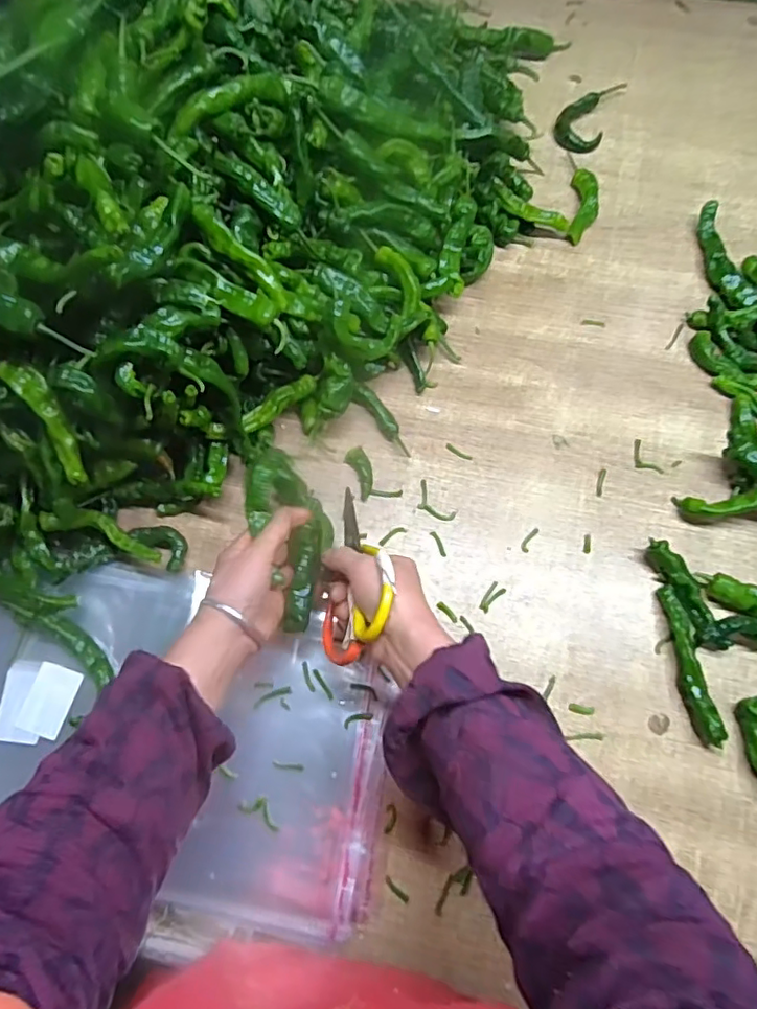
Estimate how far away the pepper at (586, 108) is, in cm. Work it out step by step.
Edges: (614, 85), (581, 154)
True size: about 9.3 cm
Size in pixels = sqrt((614 - 581)^2 + (154 - 85)^2) = 76 px
Focal length: about 610 px
Depth = focal length * true size / size in pixels = 610 * 9.3 / 76 = 74.6 cm
